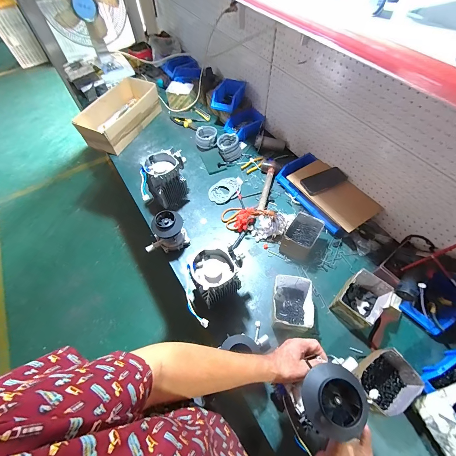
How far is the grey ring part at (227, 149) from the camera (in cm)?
113.1
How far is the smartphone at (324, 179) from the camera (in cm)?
94.1
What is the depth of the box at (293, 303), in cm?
75.2
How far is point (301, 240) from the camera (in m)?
0.822
